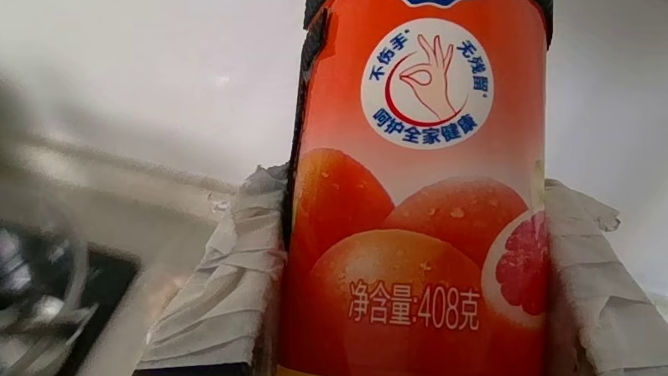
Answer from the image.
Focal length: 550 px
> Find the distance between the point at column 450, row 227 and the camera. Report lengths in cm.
Depth: 9.9 centimeters.
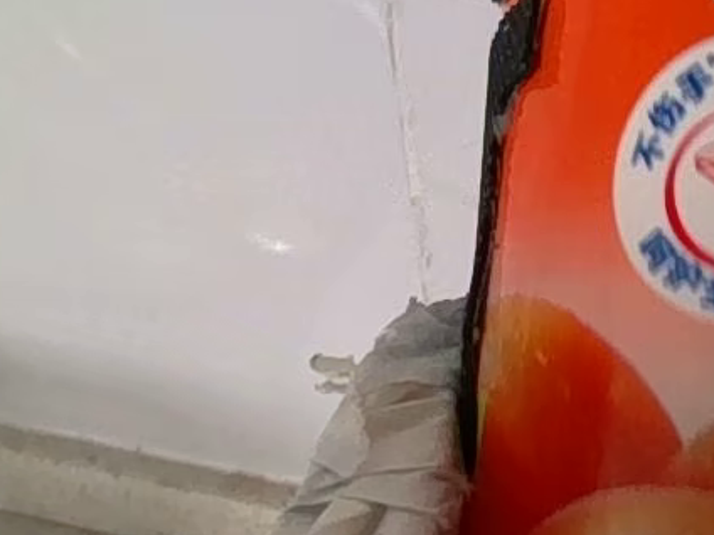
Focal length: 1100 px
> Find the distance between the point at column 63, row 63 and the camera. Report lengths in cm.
Depth: 34.0 centimeters.
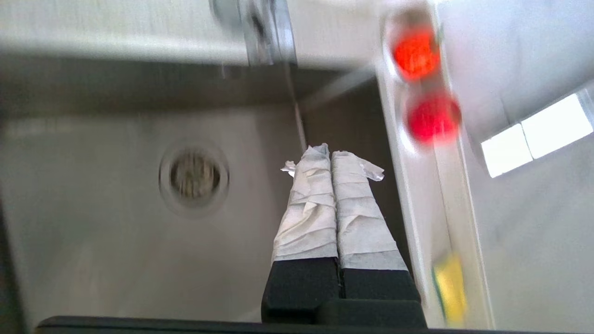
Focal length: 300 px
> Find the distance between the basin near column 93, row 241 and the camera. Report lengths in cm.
Depth: 40.5 centimeters.
